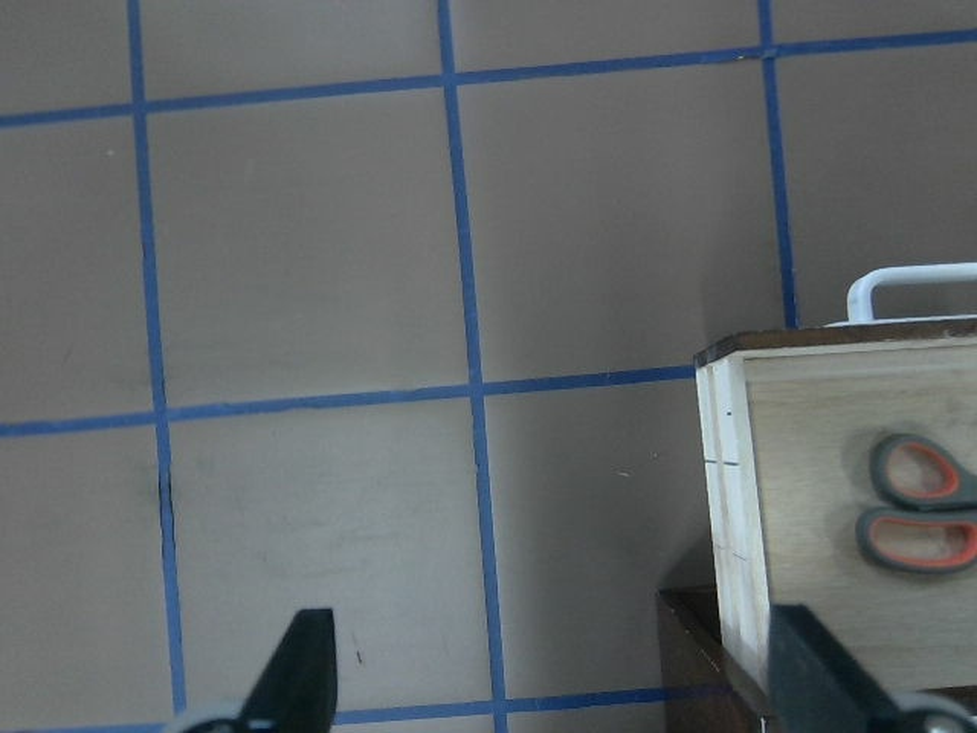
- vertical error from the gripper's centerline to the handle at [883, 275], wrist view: up: 8.4 cm
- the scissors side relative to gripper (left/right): right
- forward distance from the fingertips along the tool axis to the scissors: 24.0 cm
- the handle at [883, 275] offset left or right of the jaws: right: 20.4 cm
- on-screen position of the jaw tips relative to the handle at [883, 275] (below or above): below
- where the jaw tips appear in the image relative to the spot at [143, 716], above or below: above
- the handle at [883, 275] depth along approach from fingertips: 24.0 cm
